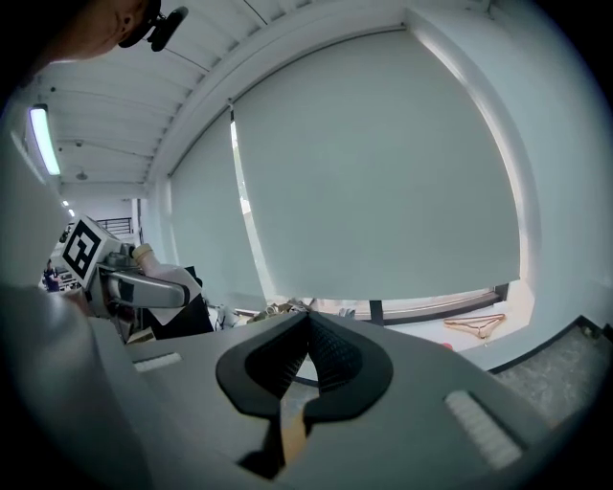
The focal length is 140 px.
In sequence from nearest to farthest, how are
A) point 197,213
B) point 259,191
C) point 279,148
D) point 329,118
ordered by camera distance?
point 329,118
point 279,148
point 259,191
point 197,213

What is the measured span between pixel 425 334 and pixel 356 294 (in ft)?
1.60

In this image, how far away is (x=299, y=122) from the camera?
0.81 meters

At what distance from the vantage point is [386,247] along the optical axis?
2.337ft

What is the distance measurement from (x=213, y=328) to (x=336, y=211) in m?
1.17

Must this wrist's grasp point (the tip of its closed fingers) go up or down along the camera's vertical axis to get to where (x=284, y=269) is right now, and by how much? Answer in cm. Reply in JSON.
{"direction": "down", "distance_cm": 14.6}

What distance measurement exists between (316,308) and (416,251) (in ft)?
2.36

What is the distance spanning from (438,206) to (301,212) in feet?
2.52

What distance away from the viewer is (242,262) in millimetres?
1177

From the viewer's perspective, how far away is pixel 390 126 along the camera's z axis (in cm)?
59.8

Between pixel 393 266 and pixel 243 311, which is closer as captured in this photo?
pixel 393 266

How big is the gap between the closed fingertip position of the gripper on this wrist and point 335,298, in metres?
0.86

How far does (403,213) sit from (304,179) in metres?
0.60

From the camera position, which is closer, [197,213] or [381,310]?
[381,310]

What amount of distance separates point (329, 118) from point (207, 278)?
1.94m

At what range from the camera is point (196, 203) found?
1395mm

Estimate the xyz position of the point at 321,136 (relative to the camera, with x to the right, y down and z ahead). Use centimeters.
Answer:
(7.7, -64.2, 76.7)

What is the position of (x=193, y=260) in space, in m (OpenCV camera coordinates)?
(-1.483, 0.248, 1.576)

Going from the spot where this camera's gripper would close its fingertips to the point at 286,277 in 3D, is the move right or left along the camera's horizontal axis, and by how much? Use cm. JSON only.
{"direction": "left", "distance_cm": 15.1}

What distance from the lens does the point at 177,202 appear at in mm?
1644

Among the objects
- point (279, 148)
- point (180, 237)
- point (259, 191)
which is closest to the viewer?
point (279, 148)

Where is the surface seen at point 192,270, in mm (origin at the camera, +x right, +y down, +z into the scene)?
(-795, 198, 830)

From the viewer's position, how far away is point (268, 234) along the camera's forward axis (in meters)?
1.03

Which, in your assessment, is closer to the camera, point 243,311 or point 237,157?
point 237,157

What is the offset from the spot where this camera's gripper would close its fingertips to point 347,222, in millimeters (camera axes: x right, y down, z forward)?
(221, -160, 681)

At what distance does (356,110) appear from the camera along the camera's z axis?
65.1cm

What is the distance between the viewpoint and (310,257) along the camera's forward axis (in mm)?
916
